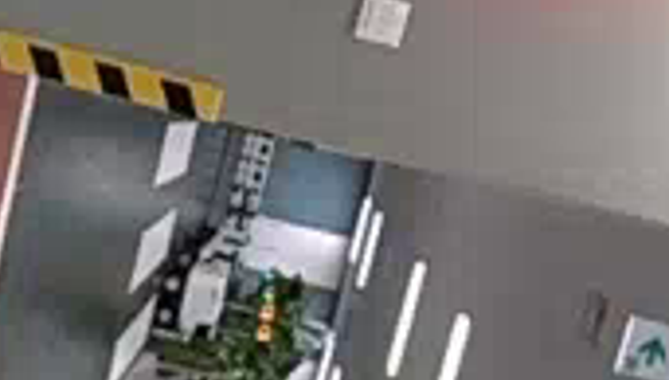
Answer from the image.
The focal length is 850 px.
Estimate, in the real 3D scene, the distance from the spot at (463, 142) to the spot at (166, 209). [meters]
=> about 5.96 m
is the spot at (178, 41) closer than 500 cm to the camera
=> yes
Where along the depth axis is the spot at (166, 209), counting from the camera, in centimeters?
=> about 792 cm
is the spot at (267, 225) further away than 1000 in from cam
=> no
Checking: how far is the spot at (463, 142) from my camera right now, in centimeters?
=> about 230 cm
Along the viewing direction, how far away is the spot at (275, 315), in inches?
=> about 403 in
